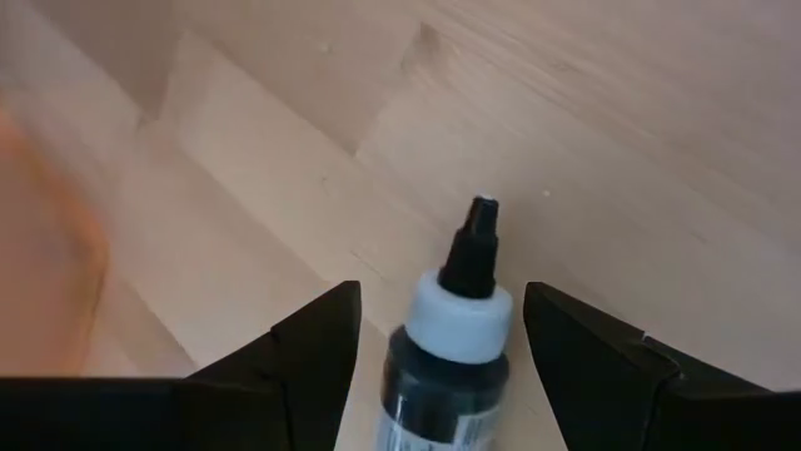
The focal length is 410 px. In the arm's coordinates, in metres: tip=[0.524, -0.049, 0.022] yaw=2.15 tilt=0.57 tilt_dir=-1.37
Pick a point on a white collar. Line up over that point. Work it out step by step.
White collar: at (453, 332)
Going straight down, the gripper lands at: (441, 300)
Error right in the picture: about 0.006 m
Error up in the picture: about -0.006 m
Picture right, in the arm's axes = (cos(yaw), sin(yaw)) = (cos(2.15), sin(2.15)) = (-0.547, 0.837)
Picture up, in the arm's axes = (-sin(yaw), cos(yaw)) = (-0.837, -0.547)
Move = error right * picture right + error up * picture up = 0.006 * (-0.547, 0.837) + (-0.006) * (-0.837, -0.547) = (0.002, 0.008) m
Goal = tip + move = (0.524, -0.049) + (0.002, 0.008) = (0.526, -0.041) m
Distance to move = sqrt(0.002^2 + 0.008^2) = 0.008 m
Lined up before moving (within 0.02 m)? 0.008 < 0.02, so yes
